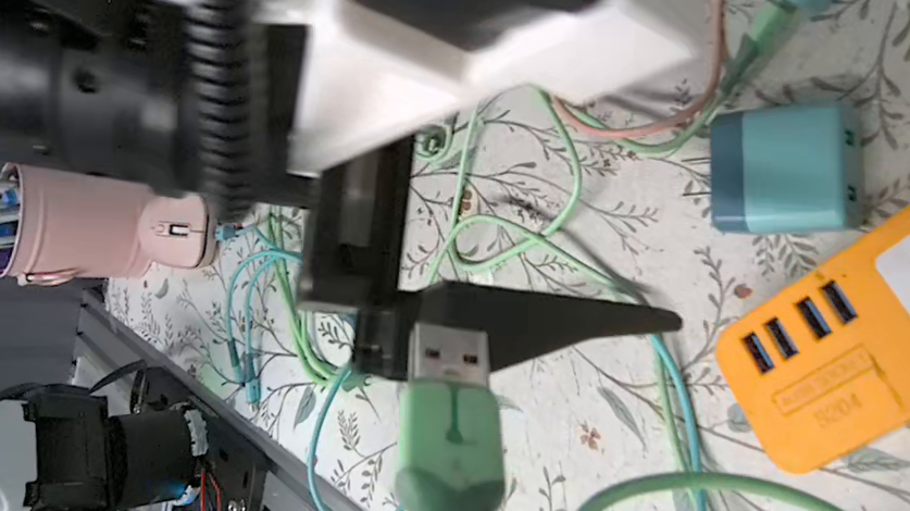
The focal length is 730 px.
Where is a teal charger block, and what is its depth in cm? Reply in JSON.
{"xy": [788, 167], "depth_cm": 25.1}
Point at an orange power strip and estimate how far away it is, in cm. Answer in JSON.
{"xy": [832, 366], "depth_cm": 23.1}
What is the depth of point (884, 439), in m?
0.245
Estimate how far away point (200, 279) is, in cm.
61.5
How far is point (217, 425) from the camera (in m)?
0.553
